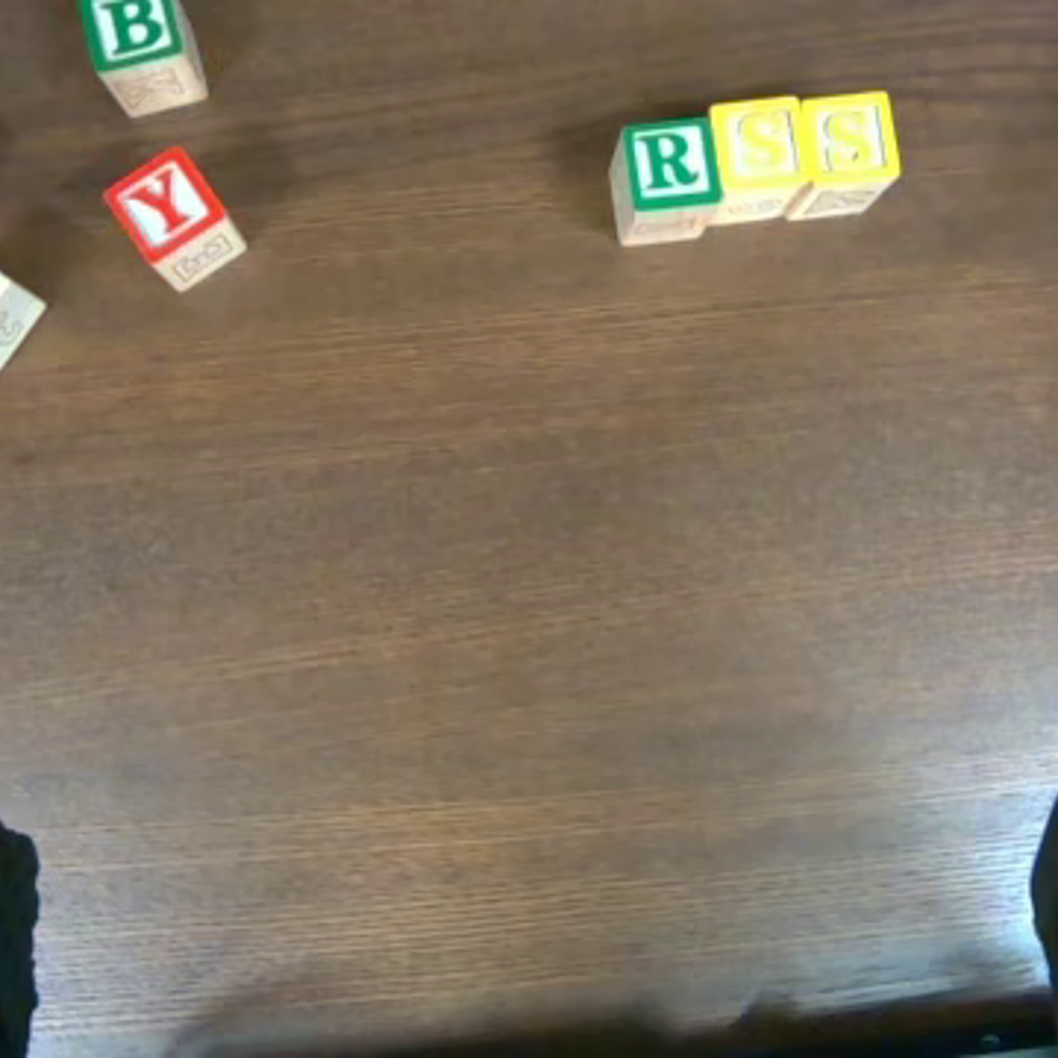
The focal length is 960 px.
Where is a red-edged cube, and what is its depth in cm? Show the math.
Location: (168, 210)
Opposite edges: (139, 245), (215, 195)
Apparent size = sqrt((215 - 139)^2 + (245 - 195)^2) = 91 px
Physical size ≈ 3.0 cm
Distance = focal length * physical size / apparent size = 960 * 3.0 / 91 = 31.6 cm
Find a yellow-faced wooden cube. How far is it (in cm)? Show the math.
Location: (847, 130)
Opposite edges: (836, 98), (846, 212)
Apparent size = sqrt((846 - 836)^2 + (212 - 98)^2) = 114 px
Physical size ≈ 3.7 cm
Distance = focal length * physical size / apparent size = 960 * 3.7 / 114 = 31.2 cm
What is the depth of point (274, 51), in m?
0.345
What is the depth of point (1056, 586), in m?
0.339
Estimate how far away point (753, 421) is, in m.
0.340
